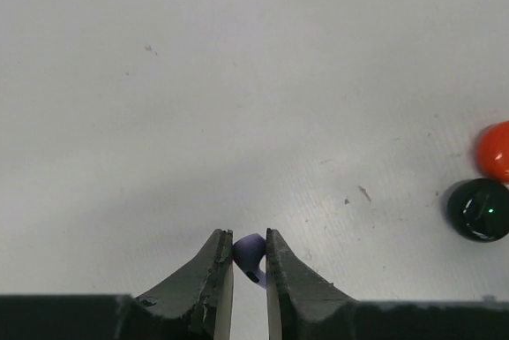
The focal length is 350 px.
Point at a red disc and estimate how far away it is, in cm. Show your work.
Position in the image: (506, 151)
Opposite edges: (502, 122), (502, 182)
Apparent size = 182 - 122 = 60 px
Real size ≈ 4.6 cm
Distance = focal length * real size / apparent size = 350 * 4.6 / 60 = 26.8 cm
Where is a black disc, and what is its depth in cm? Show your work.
Position in the image: (482, 208)
Opposite edges: (481, 178), (481, 241)
Apparent size = 241 - 178 = 63 px
Real size ≈ 4.7 cm
Distance = focal length * real size / apparent size = 350 * 4.7 / 63 = 26.1 cm
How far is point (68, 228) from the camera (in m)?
0.29
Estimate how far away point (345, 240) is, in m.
0.28
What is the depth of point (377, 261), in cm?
27.6
